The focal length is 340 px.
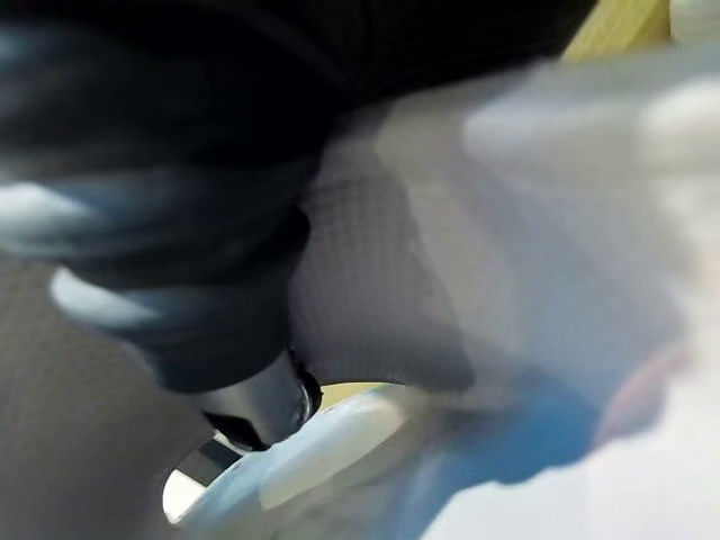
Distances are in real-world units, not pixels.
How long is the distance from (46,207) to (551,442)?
123mm

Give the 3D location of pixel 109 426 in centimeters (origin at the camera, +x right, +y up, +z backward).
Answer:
(-4.9, -2.9, -7.0)

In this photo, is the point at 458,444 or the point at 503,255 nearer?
the point at 503,255

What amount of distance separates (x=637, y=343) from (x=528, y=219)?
0.043 metres

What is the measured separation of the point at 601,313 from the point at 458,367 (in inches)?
1.51

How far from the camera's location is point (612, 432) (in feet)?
0.297

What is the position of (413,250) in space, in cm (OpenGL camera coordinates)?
(1.4, 0.8, -7.7)

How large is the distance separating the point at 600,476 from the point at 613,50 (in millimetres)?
191

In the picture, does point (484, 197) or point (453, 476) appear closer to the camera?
point (484, 197)

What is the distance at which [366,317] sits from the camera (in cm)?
9.0

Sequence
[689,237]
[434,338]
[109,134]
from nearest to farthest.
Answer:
[109,134] < [689,237] < [434,338]

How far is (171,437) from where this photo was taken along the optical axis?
8.1cm

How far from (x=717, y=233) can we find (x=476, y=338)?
5.2cm

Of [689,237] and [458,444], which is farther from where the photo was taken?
[458,444]

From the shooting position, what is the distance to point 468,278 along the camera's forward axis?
8.3 cm

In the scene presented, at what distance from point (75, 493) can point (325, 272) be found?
76 mm

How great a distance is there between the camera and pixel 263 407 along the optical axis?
0.262 feet

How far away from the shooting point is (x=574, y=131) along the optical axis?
0.051 m

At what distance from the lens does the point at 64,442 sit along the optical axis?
6.7 centimetres

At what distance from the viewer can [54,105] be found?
0.121ft

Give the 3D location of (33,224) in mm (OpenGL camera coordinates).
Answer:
(-42, 8, -45)

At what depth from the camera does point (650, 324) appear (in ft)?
0.257

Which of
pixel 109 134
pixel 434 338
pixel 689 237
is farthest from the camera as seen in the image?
pixel 434 338
